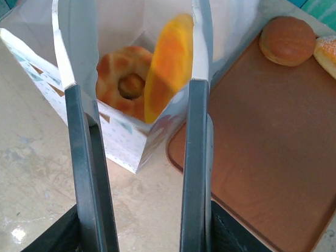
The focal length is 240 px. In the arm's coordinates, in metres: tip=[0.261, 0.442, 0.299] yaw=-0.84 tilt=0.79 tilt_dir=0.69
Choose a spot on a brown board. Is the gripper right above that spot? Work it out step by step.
Brown board: pixel (251, 170)
Spot straight below the gripper: (139, 209)
Offset right in the picture ≈ 0.184 m
Offset up in the picture ≈ 0.060 m
Picture right, in the arm's axes = (cos(yaw), sin(yaw)) = (cos(-0.84), sin(-0.84)) = (0.667, -0.745)
Picture up, in the arm's axes = (-sin(yaw), cos(yaw)) = (0.745, 0.667)
Move = offset right · picture right + offset up · picture up = 0.184 · (0.667, -0.745) + 0.060 · (0.745, 0.667) = (0.167, -0.097) m
Goal = tip + move = (0.261, 0.442) + (0.167, -0.097) = (0.428, 0.345) m
Distance to move = √(0.167² + (-0.097)²) = 0.193 m
Lined up (within 0.02 m)? 0.193 ≥ 0.02, so no
